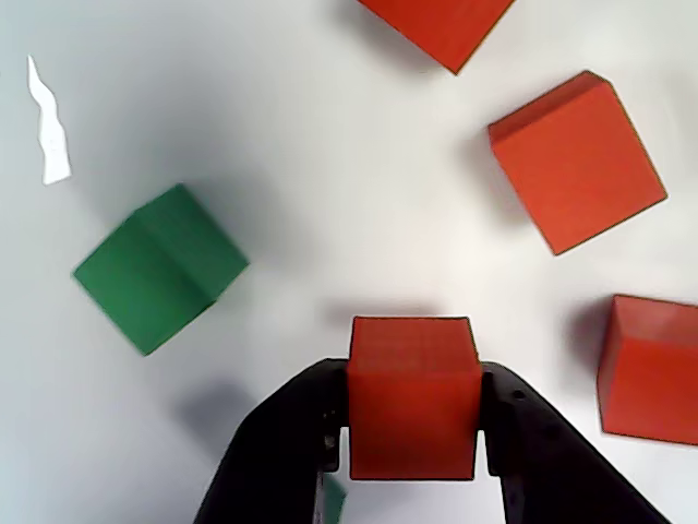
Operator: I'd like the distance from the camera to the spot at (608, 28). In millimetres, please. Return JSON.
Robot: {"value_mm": 92}
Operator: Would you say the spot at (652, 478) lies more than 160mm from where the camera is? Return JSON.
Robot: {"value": false}
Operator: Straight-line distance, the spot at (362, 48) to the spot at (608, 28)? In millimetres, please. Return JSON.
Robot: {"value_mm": 44}
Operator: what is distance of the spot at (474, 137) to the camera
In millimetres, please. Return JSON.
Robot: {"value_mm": 103}
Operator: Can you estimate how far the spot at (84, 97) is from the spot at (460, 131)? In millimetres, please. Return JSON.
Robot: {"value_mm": 81}
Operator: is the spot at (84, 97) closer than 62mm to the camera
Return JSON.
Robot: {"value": false}
